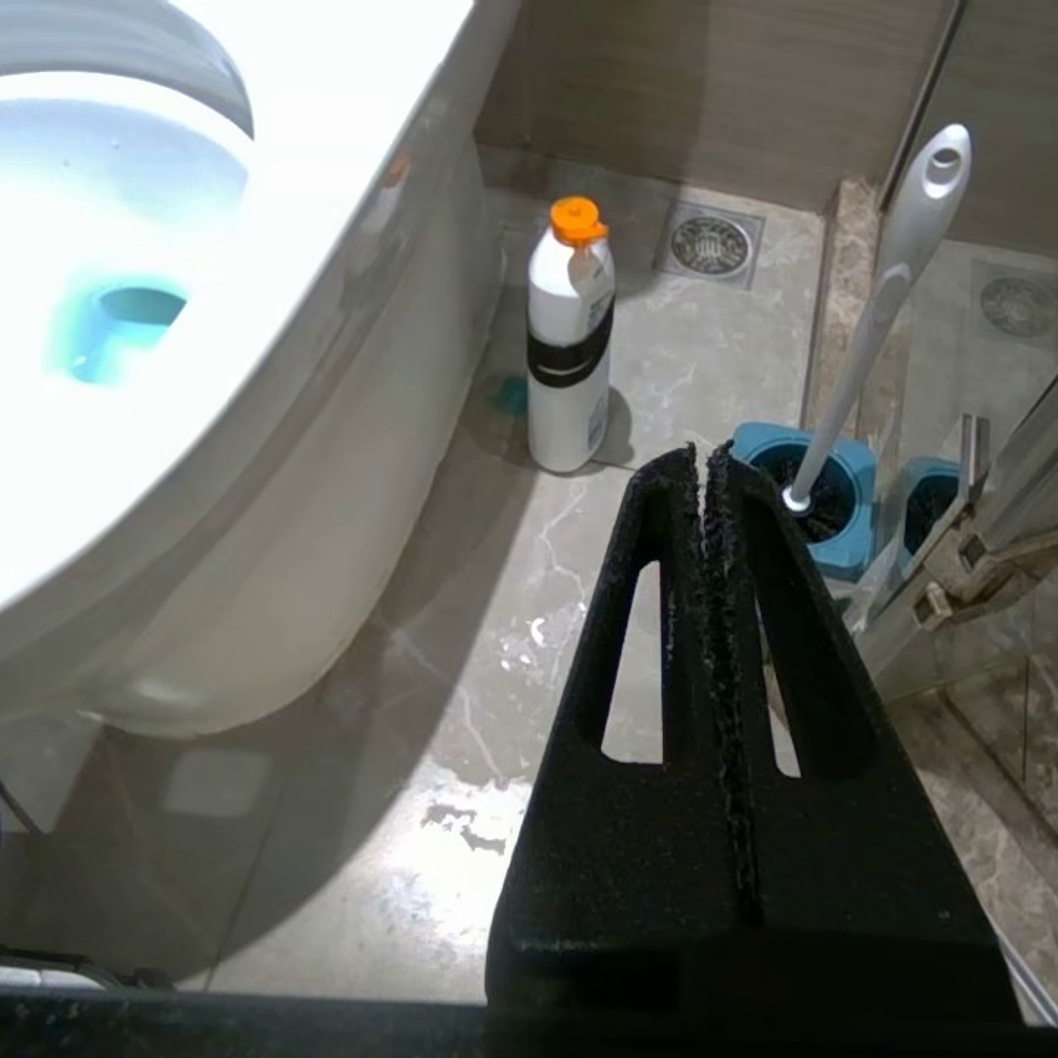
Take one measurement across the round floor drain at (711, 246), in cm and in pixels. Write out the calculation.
Physical span ≈ 7.7 cm
Endpoints: (670, 246), (748, 246)
Span in pixels = 748 - 670 = 78 px
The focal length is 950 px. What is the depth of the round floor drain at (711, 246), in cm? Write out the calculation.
Distance = focal length * physical span / span in pixels = 950 * 7.7 / 78 = 93.8 cm
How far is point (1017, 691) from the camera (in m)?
0.701
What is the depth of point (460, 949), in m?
0.619
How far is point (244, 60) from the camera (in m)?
0.447
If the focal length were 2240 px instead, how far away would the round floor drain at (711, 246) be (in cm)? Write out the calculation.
Distance = focal length * physical span / span in pixels = 2240 * 7.7 / 78 = 221.1 cm
